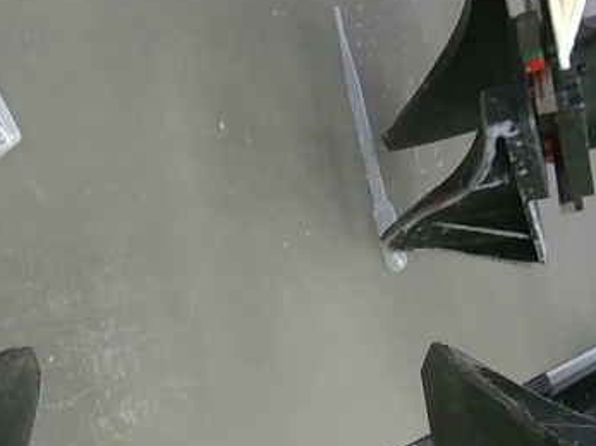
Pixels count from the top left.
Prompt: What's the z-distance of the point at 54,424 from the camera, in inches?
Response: 10 inches

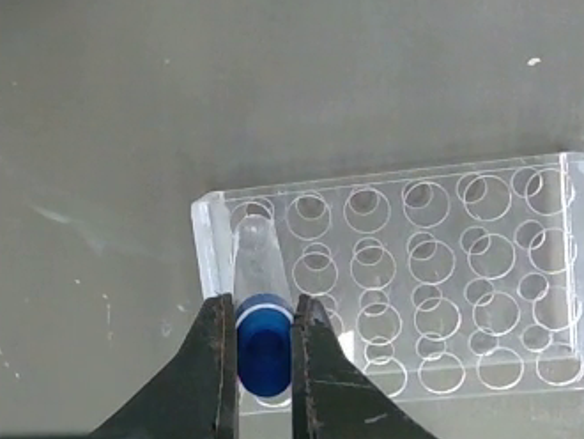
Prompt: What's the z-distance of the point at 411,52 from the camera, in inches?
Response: 10 inches

